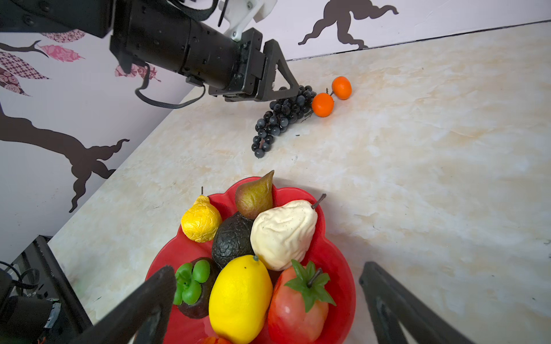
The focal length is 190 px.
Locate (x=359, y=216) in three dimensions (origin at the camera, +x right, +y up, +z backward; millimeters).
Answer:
(110, -55, -263)

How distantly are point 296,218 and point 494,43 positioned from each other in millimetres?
477

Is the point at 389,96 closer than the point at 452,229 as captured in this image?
No

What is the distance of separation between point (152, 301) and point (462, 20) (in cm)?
65.4

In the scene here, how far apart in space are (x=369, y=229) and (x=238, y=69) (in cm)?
24.6

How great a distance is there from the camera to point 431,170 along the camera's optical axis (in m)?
0.27

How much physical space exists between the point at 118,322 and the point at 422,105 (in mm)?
426

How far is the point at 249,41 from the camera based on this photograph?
218 millimetres

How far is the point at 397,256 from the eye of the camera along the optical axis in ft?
0.74

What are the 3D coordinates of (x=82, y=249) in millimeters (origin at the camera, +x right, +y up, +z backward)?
(-424, -160, -416)

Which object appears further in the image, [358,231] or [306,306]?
[358,231]

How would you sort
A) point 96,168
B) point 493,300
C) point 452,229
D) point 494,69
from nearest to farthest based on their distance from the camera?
point 493,300 → point 452,229 → point 494,69 → point 96,168

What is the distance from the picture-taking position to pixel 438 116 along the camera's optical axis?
30.8 cm

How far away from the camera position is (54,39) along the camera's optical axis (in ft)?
1.53

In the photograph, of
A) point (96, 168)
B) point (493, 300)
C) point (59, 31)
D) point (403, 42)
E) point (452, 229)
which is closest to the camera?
point (59, 31)

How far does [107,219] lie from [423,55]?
2.538ft

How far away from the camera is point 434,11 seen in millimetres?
421

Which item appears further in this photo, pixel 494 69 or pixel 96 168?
pixel 96 168

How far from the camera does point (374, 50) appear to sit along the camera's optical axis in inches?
18.51

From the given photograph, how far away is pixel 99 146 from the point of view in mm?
585

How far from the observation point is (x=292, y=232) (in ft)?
0.67

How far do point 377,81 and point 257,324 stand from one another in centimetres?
43.9

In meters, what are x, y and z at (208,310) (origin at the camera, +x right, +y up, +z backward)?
(-0.079, -0.150, -0.228)
